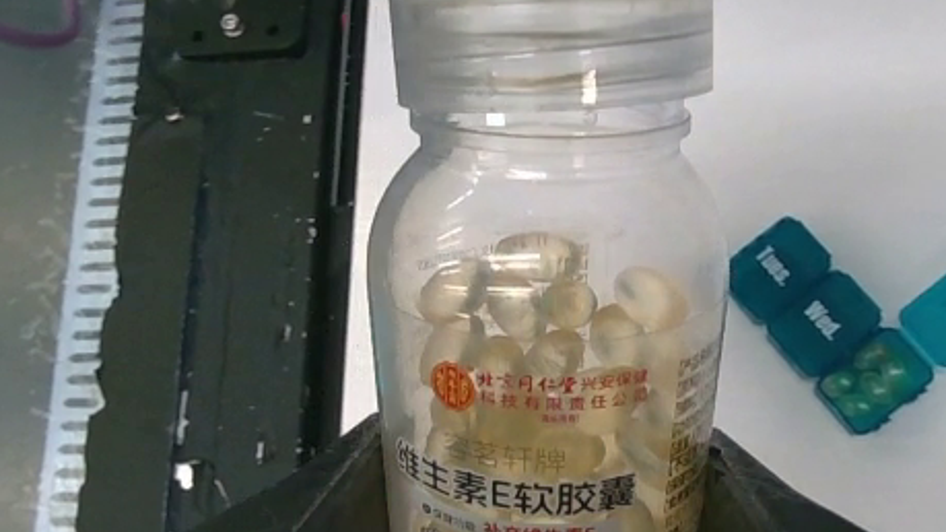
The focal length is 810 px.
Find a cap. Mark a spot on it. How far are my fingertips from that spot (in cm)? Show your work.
Where the fingertips would meet: pixel (544, 441), depth ~ 14.9 cm
Cap: pixel (536, 36), depth ~ 8.3 cm
Ahead = object depth - fingertip depth = 8.3 - 14.9 = -6.6 cm
Right of the fingertips ~ 0.0 cm
Down from the fingertips ~ -5.0 cm
Straight-line distance = sqrt(ahead**2 + right**2 + down**2) = sqrt((-6.6)**2 + 0.0**2 + (-5.0)**2) = 8.3 cm
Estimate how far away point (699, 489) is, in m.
0.121
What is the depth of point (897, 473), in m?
0.319
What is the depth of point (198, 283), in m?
0.379
